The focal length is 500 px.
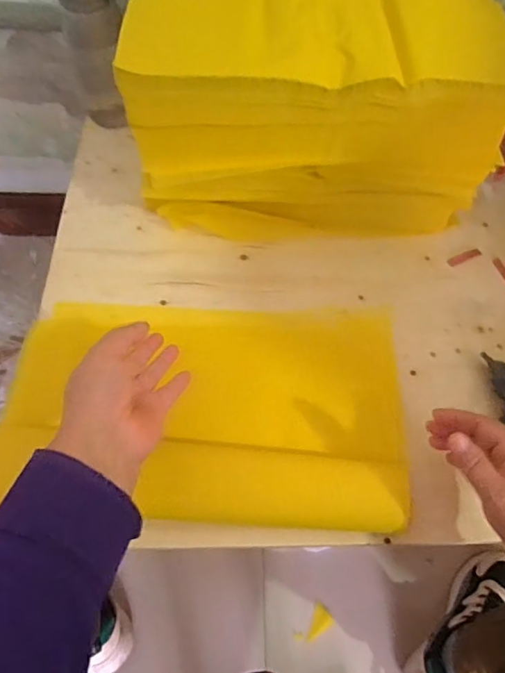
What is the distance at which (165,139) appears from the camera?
0.47 m

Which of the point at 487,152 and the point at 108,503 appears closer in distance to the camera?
the point at 108,503

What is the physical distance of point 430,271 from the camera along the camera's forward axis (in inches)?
22.49

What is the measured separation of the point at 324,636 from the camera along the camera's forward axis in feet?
2.47

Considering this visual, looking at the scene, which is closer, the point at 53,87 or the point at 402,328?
the point at 402,328

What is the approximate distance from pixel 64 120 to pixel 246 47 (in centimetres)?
58.1

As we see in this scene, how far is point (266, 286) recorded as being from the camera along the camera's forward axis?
1.809 feet

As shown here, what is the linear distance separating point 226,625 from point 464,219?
2.264 feet

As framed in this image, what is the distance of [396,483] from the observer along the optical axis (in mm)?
439

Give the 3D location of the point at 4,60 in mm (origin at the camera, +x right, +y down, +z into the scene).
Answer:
(-393, -438, 803)

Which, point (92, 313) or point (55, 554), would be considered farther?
point (92, 313)

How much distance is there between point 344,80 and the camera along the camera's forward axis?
1.404 ft

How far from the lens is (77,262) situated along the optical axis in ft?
1.87

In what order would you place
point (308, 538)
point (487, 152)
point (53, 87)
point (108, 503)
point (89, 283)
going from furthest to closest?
1. point (53, 87)
2. point (89, 283)
3. point (487, 152)
4. point (308, 538)
5. point (108, 503)

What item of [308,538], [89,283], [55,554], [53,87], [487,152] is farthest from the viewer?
[53,87]

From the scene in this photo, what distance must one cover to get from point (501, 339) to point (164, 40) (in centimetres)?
44.3

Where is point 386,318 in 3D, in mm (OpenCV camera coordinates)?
(136, -18, 498)

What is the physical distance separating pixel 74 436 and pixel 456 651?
57.0cm

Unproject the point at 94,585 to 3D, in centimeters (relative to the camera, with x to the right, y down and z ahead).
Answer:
(-9.0, 14.3, 28.6)

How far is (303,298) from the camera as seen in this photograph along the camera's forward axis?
1.778 feet

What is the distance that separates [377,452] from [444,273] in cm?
24.1

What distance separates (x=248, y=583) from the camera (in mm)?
800

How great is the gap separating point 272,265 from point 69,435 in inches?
12.80
